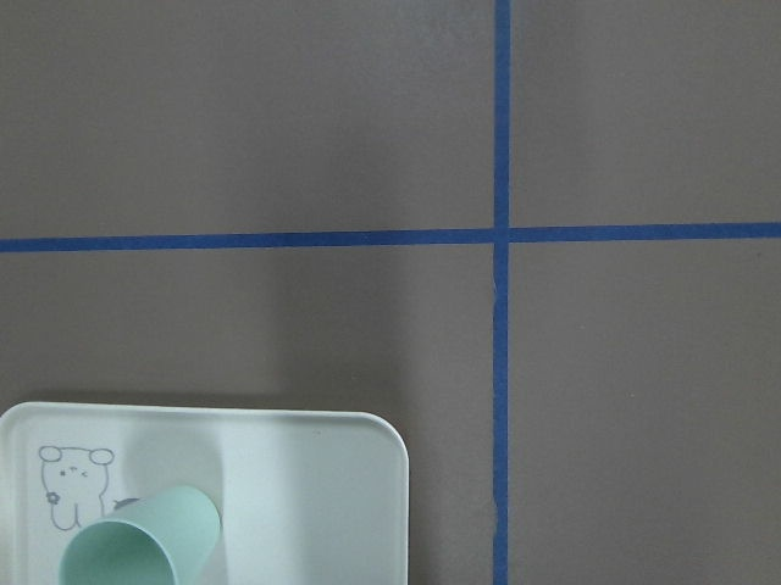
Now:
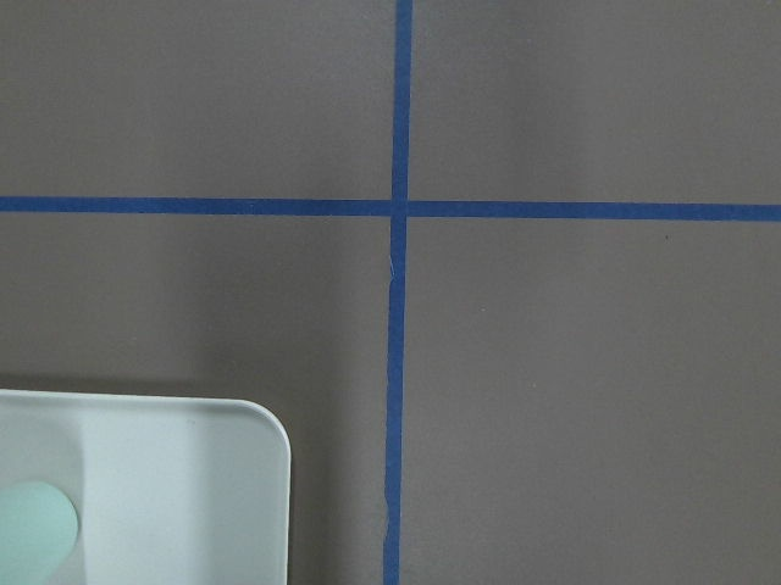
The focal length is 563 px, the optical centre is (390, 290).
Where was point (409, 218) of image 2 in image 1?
[511, 244]
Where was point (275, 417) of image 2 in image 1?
[393, 427]
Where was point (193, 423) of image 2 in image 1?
[318, 433]
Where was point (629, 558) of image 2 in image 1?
[723, 554]
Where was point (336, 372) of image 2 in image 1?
[446, 386]
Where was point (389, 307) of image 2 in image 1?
[494, 326]
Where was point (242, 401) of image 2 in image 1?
[363, 413]
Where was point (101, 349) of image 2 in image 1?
[235, 368]
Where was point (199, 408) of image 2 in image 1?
[324, 420]
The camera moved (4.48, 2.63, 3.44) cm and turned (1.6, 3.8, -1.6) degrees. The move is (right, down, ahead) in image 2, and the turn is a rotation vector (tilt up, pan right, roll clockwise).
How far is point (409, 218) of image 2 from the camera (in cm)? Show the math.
In image 1: (511, 244)
Lens distortion: small
Corrected for the turn = (511, 244) rotated by (-1.6, -3.8, 1.6) degrees = (473, 263)
Shift in x = 473 - 409 = 64 px
Pixels from centre = 473 - 390 = 83 px
Depth = (focal length * move right - pixels from centre * move ahead) / shift = (563 * 4.48 - 83 * 3.44) / 64 = (2522.24 - 285.52) / 64 = 2236.72 / 64 = 34.9 cm
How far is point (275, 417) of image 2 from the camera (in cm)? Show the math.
In image 1: (393, 427)
Lens distortion: small
Corrected for the turn = (393, 427) rotated by (-1.6, -3.8, 1.6) degrees = (351, 444)
Shift in x = 351 - 275 = 76 px
Pixels from centre = 351 - 390 = -39 px
Depth = (focal length * move right - pixels from centre * move ahead) / shift = (563 * 4.48 - (-39) * 3.44) / 76 = (2522.24 - (-134.16)) / 76 = 2656.4 / 76 = 35.0 cm
